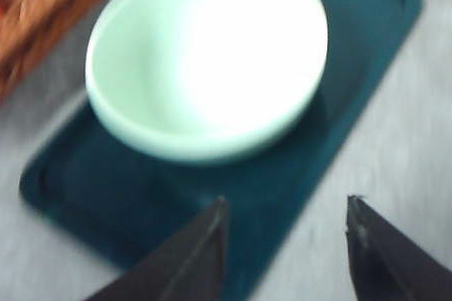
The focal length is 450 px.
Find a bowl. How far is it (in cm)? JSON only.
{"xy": [206, 53], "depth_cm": 30.0}
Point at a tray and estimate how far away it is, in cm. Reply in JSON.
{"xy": [121, 199], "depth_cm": 27.3}
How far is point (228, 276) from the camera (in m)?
0.25
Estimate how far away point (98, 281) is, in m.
0.25
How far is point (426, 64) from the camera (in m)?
0.30
